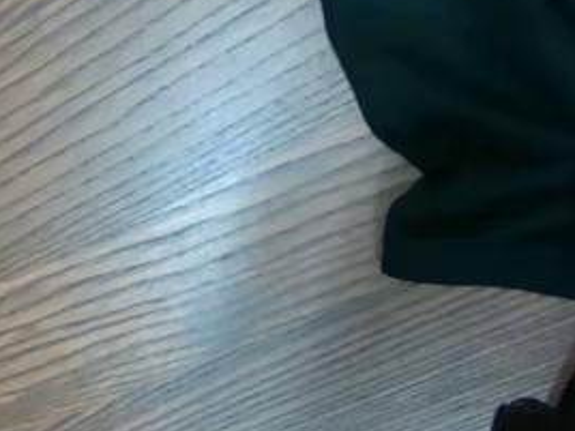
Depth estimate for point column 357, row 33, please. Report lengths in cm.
30.0

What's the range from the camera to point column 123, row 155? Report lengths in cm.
31.7

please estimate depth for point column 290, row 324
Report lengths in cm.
32.3

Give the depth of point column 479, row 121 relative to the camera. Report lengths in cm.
30.0

